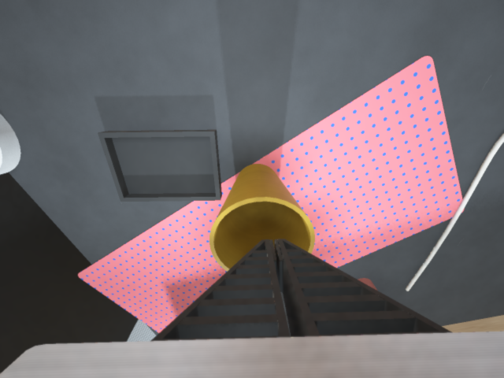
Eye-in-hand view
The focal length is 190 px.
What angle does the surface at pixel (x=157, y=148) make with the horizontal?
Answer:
Approximately 0°.
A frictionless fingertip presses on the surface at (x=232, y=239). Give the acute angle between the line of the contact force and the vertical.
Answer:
Approximately 84°.
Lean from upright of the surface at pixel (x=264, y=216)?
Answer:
Approximately 6°.
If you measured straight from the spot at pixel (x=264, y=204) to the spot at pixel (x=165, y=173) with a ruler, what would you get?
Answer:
Approximately 5 in.
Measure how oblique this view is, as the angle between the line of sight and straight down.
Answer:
Approximately 24°.
